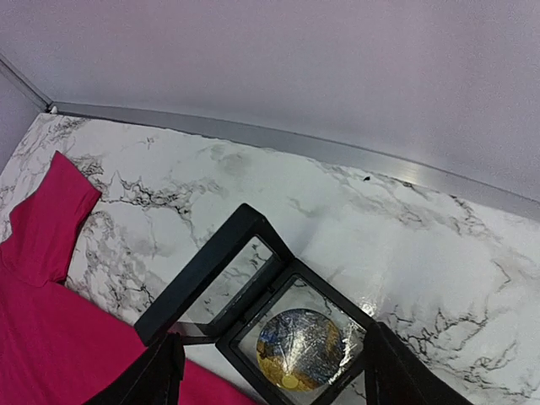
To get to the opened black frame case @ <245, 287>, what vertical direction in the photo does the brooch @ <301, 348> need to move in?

up

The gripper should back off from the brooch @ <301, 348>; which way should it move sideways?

left

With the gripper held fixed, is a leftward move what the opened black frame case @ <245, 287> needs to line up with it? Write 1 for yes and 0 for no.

0

